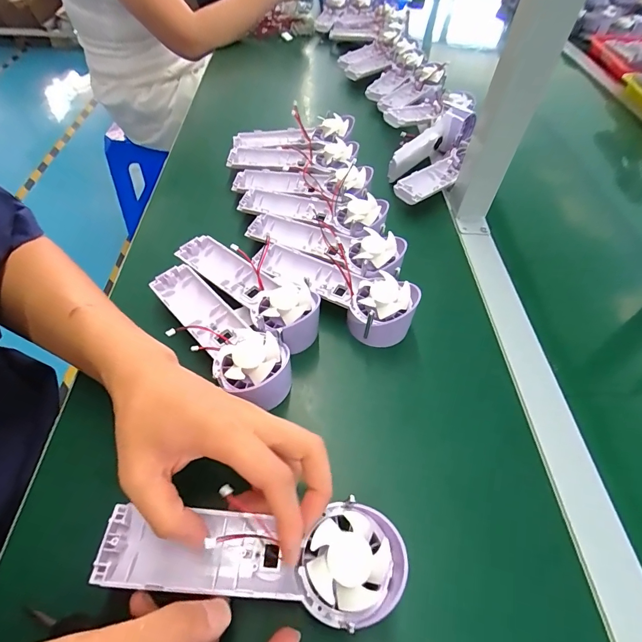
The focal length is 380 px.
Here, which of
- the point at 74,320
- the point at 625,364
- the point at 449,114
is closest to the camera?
the point at 74,320

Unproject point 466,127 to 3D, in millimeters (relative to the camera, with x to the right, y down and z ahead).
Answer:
(210, -278, 542)

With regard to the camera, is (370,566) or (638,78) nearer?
(370,566)

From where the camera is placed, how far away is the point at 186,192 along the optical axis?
1188 millimetres

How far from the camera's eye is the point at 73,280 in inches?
12.77

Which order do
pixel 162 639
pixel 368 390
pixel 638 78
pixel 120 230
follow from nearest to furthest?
pixel 162 639 < pixel 368 390 < pixel 638 78 < pixel 120 230

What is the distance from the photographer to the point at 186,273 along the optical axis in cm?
37.8

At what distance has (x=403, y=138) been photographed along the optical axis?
550 mm

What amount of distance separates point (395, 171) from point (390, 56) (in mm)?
381

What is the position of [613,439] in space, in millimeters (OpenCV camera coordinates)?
(641, 258, 825)

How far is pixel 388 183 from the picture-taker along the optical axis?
0.534 m

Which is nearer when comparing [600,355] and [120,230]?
[600,355]

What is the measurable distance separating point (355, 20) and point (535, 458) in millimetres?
1029

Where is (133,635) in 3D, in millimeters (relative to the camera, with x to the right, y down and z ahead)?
(-88, 147, 176)

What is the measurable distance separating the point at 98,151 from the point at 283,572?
2708 mm

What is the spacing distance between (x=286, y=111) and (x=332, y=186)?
512 mm

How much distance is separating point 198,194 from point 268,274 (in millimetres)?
921

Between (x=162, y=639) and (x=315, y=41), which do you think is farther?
(x=315, y=41)

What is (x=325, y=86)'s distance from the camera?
81.1cm

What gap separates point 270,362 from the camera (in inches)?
11.70

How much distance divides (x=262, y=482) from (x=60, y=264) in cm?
27.4

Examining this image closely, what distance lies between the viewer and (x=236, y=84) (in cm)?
89.2

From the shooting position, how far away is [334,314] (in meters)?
0.385
